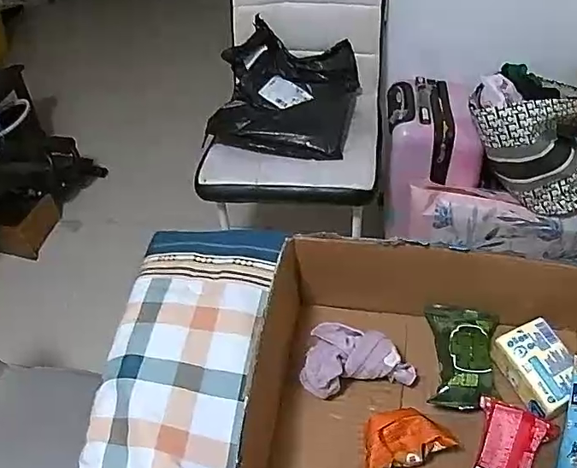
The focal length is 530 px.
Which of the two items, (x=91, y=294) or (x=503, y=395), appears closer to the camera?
(x=503, y=395)

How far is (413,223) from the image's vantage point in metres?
1.267

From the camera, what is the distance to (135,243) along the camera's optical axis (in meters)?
1.717

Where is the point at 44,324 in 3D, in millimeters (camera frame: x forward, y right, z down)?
(1527, -781, 244)

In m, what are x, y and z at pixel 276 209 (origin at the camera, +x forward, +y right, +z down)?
(1.735, -0.040, -0.081)

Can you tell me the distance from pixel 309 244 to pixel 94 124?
2077 mm

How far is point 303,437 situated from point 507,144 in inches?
35.65

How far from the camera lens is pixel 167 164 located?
6.583 feet

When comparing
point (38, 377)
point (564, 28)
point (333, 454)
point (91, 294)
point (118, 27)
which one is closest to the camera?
point (333, 454)

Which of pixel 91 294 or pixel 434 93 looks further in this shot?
pixel 91 294

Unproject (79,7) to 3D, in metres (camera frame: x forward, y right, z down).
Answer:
(3.593, -1.644, -1.826)

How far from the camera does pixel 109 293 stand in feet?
5.186

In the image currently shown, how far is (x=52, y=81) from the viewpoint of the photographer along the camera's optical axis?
2707 millimetres

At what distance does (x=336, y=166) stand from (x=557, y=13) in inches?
28.20

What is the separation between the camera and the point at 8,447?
810mm

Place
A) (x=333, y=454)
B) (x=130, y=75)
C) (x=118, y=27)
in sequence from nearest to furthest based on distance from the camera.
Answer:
1. (x=333, y=454)
2. (x=130, y=75)
3. (x=118, y=27)

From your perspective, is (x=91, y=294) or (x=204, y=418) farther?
(x=91, y=294)

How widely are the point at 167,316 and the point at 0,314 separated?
1.309m

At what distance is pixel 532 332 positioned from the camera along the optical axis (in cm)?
47.3

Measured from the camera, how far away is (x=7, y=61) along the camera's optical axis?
3093 millimetres

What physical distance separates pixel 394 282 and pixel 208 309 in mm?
210

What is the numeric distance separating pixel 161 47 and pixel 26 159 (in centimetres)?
130.7

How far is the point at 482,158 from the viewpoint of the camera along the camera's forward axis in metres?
1.221
